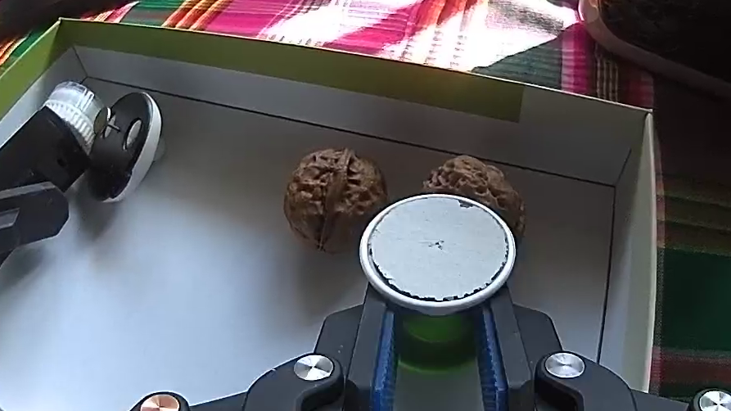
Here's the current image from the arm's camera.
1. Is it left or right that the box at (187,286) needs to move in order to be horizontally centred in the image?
Right
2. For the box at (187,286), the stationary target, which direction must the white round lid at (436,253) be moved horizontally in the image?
Left
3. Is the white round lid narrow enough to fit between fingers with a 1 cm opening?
No
